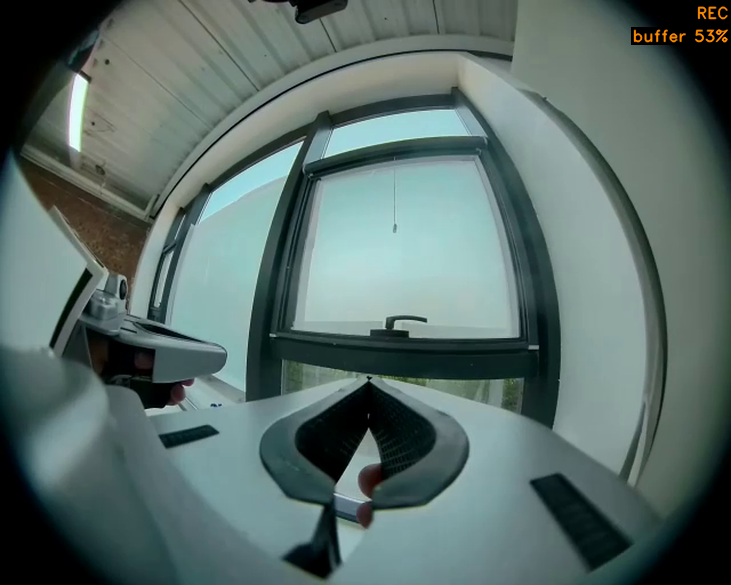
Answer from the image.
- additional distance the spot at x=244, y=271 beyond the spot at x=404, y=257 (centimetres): 21.9
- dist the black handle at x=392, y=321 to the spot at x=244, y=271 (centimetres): 80.4
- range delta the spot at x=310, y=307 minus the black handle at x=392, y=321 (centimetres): 13.0
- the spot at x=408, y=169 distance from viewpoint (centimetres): 67.3
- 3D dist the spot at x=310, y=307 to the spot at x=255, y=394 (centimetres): 38.3
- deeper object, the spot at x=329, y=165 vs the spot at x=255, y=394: spot at x=329, y=165
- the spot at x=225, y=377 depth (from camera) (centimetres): 71.1
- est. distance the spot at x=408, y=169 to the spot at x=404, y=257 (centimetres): 45.0
